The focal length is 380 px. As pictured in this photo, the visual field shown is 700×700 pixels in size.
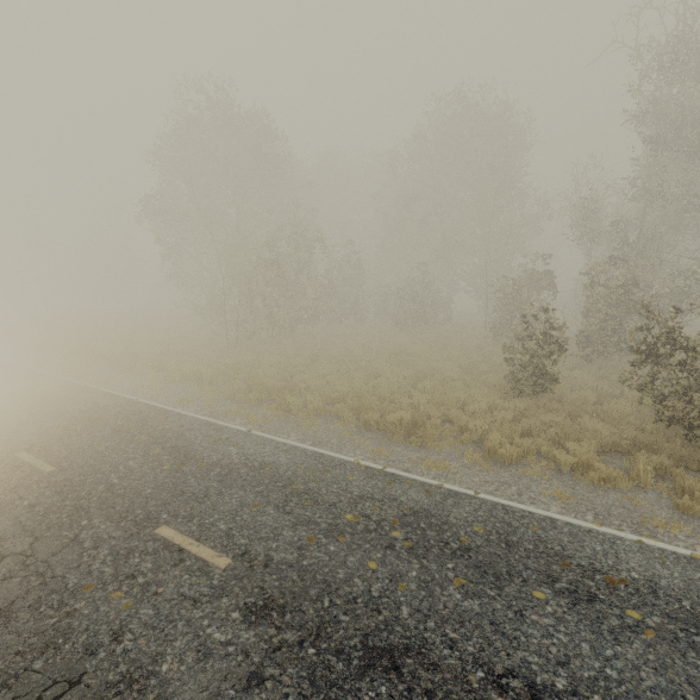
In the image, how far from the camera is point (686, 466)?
27.4ft

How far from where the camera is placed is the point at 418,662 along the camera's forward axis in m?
3.79

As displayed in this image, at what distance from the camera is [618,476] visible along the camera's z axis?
24.1 feet

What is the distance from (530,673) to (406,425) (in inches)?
245

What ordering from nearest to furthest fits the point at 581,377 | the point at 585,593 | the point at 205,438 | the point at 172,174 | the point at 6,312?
the point at 585,593
the point at 205,438
the point at 581,377
the point at 172,174
the point at 6,312

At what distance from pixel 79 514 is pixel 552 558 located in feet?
24.1

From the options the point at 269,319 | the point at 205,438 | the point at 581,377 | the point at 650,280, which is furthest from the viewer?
the point at 269,319

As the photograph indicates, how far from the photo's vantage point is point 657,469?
790 centimetres

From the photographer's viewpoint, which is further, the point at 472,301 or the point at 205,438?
the point at 472,301

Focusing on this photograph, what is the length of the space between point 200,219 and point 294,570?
26.3 m

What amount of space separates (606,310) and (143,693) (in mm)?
17108

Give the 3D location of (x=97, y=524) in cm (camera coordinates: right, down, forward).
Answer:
(-397, 274, 598)

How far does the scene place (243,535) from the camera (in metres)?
5.71

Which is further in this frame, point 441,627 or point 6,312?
point 6,312

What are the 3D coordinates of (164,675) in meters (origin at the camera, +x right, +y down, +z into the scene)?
(-1.83, 3.22, 3.71)

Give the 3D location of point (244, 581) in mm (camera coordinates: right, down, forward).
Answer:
(-1349, 2970, 4831)

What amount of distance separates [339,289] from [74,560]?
2359 centimetres

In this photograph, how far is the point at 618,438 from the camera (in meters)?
9.38

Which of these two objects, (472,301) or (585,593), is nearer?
(585,593)

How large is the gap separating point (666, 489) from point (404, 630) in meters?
6.38

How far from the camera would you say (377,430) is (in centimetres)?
1020

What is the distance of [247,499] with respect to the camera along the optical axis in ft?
21.8
